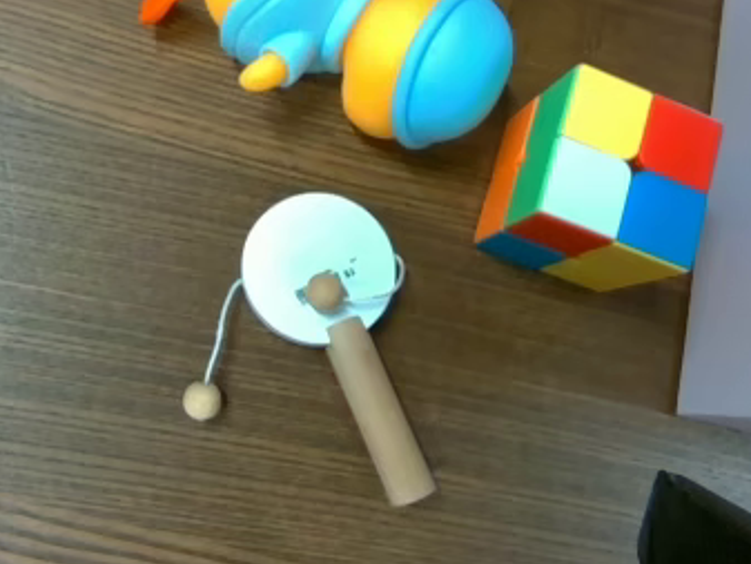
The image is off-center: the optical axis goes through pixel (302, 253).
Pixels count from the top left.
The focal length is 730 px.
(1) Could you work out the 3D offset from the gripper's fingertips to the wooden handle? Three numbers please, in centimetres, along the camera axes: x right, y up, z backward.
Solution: (3.0, -2.6, -12.4)
